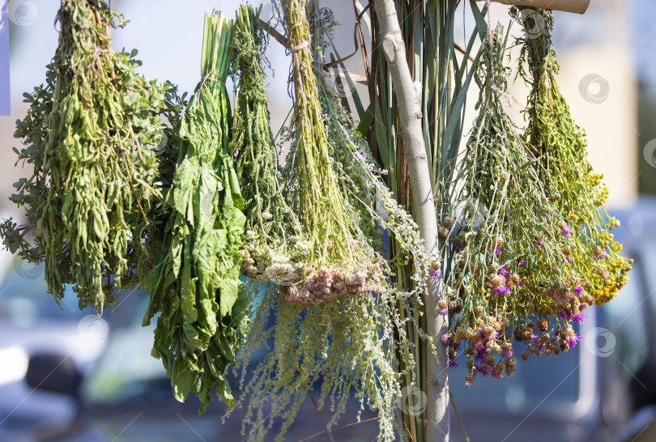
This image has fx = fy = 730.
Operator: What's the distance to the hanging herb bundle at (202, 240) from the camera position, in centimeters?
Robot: Approx. 75.6 centimeters.
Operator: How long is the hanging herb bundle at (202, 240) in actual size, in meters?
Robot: Approx. 0.420 meters.
